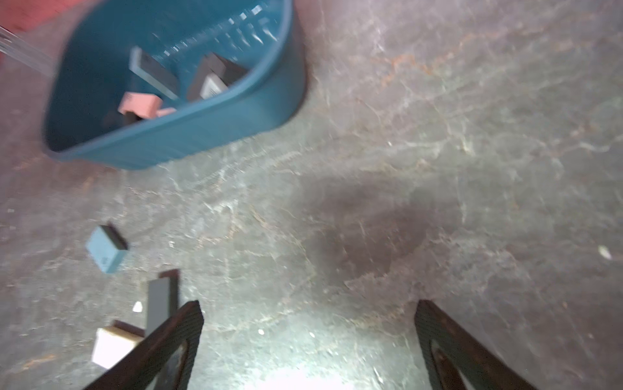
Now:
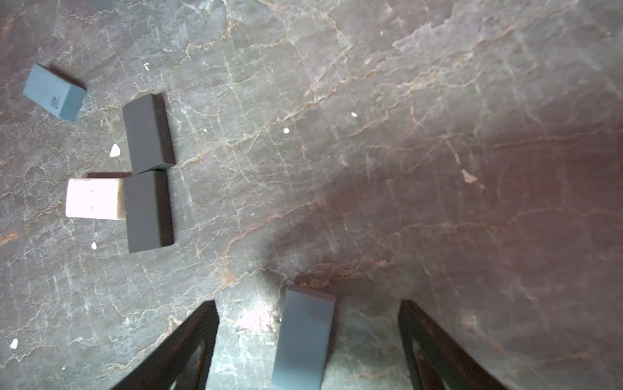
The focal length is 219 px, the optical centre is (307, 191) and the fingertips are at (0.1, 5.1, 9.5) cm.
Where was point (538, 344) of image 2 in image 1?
out of view
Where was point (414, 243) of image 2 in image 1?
out of view
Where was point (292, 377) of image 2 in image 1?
out of view
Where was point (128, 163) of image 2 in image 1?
[144, 322]
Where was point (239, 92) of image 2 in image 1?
[232, 286]
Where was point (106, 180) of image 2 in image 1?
[125, 339]
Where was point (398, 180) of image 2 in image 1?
out of view
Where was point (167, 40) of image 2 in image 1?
[189, 227]
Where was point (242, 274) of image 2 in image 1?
out of view
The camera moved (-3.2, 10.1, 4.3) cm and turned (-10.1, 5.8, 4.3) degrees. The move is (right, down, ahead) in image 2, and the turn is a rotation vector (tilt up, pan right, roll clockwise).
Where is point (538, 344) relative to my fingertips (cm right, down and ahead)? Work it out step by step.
Same point in image 1: out of view, so can't triangulate
Depth by eye ≈ 9.4 cm
Right of the camera ≈ 10.0 cm
Down from the camera ≈ 6.2 cm
From the fingertips = (right, down, depth) - fingertips = (10.0, 6.2, 9.4) - (0.1, 5.1, 9.5) = (9.9, 1.1, -0.1) cm
Between the fingers? no
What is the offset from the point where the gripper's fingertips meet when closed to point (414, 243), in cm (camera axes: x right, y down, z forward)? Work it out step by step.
Same point in image 1: out of view, so can't triangulate
Depth by eye ≈ 10.8 cm
Right of the camera ≈ 5.3 cm
Down from the camera ≈ 2.4 cm
From the fingertips = (right, down, depth) - fingertips = (5.3, 2.4, 10.8) - (0.1, 5.1, 9.5) = (5.2, -2.7, 1.3) cm
Between the fingers? no
